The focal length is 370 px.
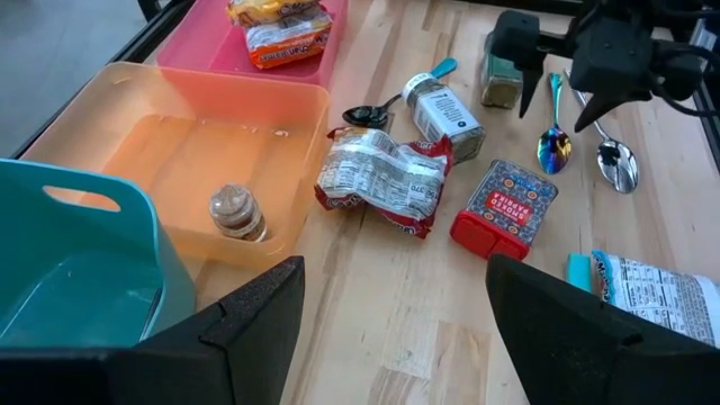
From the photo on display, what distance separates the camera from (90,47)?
199.6cm

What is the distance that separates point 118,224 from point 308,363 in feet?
0.627

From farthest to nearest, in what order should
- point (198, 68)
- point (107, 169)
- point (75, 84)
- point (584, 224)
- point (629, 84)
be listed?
point (75, 84) → point (198, 68) → point (107, 169) → point (584, 224) → point (629, 84)

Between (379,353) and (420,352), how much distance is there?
0.033 meters

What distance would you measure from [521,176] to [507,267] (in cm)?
27.0

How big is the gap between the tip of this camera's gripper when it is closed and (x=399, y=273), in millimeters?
230

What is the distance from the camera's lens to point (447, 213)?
37.0 cm

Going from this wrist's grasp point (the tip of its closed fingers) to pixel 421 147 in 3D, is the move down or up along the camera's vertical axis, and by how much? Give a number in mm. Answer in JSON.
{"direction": "up", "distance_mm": 80}

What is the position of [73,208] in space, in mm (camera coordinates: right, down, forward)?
(-230, 2, 286)

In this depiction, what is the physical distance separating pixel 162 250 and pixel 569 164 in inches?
15.95

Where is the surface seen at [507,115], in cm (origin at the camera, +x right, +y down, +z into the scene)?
(17.8, -11.1, 44.6)

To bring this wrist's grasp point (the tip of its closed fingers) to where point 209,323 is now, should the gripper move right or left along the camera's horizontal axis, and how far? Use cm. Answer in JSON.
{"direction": "left", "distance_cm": 3.8}

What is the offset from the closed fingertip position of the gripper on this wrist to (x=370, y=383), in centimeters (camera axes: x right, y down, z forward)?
(-0.4, 12.0, 17.6)

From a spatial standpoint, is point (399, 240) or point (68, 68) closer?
point (399, 240)

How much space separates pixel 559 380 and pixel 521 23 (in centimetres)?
37.0

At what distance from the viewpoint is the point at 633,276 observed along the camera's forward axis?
0.287m

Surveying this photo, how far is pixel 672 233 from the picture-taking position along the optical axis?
14.02 inches

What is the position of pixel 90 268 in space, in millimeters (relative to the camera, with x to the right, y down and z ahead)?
(-252, 58, 333)

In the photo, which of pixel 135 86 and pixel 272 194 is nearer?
pixel 272 194

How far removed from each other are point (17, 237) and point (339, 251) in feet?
0.876

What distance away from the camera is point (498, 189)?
13.04 inches

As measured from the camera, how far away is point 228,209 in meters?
0.304

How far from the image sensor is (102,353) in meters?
0.035

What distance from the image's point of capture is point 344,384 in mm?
285

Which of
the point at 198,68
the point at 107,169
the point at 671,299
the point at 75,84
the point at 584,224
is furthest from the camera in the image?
the point at 75,84

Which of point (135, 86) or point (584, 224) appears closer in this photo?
point (584, 224)

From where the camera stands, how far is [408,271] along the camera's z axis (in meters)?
0.336
